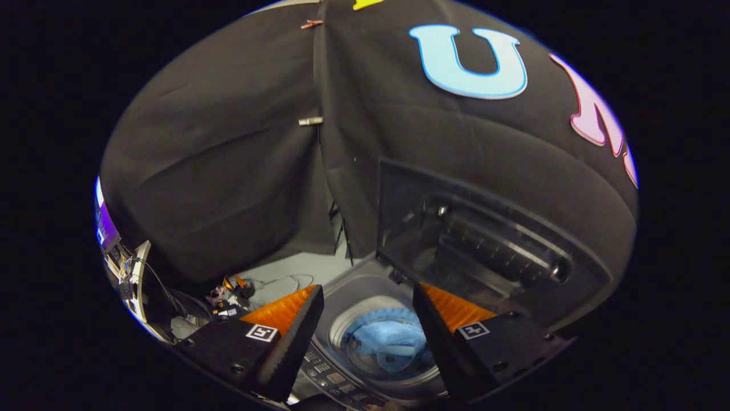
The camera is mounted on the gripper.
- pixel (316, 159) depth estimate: 865 millimetres
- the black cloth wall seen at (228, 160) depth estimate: 597 millimetres
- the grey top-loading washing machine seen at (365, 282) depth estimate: 327 millimetres
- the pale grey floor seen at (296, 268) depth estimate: 1188 millimetres
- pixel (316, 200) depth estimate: 1022 millimetres
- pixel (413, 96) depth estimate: 447 millimetres
